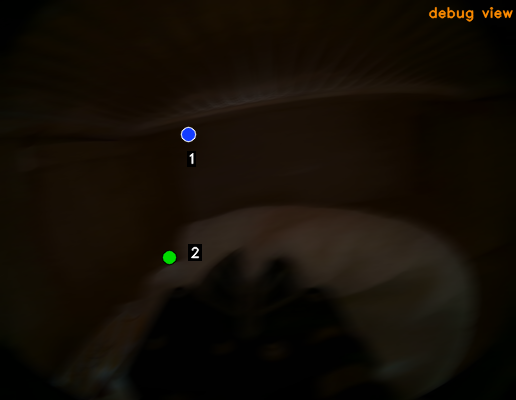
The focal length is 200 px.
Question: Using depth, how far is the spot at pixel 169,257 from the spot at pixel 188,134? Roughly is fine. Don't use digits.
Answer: One hundred seventy-five millimetres.

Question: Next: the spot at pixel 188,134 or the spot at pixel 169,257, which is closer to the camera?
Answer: The spot at pixel 169,257.

